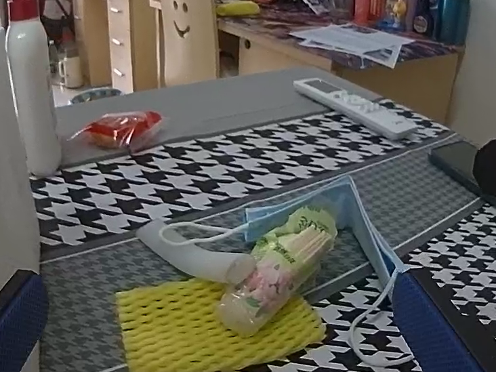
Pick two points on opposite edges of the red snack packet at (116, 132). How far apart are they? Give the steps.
Actual span ≈ 8.6 cm
Endpoints: (78, 136), (156, 128)
Apparent span = √((156 - 78)² + (136 - 128)²) = 78 px
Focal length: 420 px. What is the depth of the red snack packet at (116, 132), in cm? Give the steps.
Depth = focal length × actual span / apparent span = 420 × 8.6 / 78 = 46.3 cm
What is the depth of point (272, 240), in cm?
25.5
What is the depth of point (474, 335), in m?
0.072
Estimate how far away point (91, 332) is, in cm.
22.6
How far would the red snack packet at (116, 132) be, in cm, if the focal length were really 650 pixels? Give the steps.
Depth = focal length × actual span / apparent span = 650 × 8.6 / 78 = 71.7 cm
